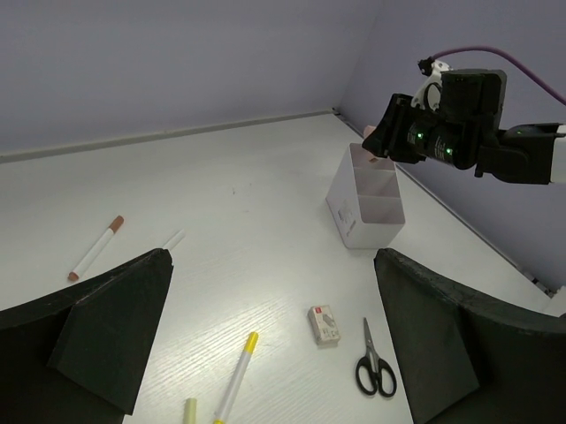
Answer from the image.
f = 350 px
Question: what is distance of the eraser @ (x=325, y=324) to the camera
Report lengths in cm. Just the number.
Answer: 50.0

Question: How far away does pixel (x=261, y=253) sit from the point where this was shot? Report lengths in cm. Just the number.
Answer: 57.5

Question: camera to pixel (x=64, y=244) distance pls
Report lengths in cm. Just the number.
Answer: 48.7

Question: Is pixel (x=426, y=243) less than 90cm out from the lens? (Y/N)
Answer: Y

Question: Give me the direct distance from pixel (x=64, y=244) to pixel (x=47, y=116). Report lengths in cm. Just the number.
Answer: 26.3

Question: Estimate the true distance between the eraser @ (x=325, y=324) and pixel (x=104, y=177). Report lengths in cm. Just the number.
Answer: 44.3

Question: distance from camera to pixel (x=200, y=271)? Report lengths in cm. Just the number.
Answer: 51.7

